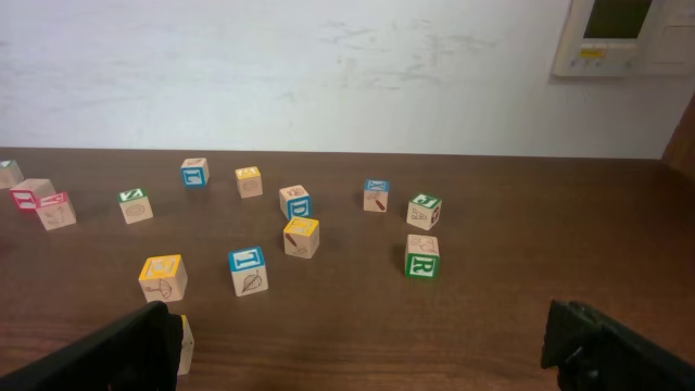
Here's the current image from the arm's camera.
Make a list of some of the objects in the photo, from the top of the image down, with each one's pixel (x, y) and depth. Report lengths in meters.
- white wall control panel: [613, 38], 0.535 m
- wooden alphabet block: [194, 172], 0.502 m
- wooden alphabet block: [249, 180], 0.479 m
- wooden alphabet block: [376, 192], 0.450 m
- wooden alphabet block: [26, 194], 0.439 m
- wooden alphabet block: [294, 200], 0.426 m
- wooden alphabet block: [135, 205], 0.427 m
- wooden alphabet block: [54, 211], 0.412 m
- wooden alphabet block: [424, 212], 0.421 m
- wooden alphabet block: [301, 235], 0.365 m
- wooden alphabet block: [421, 253], 0.342 m
- wooden alphabet block: [248, 267], 0.320 m
- wooden alphabet block: [164, 278], 0.309 m

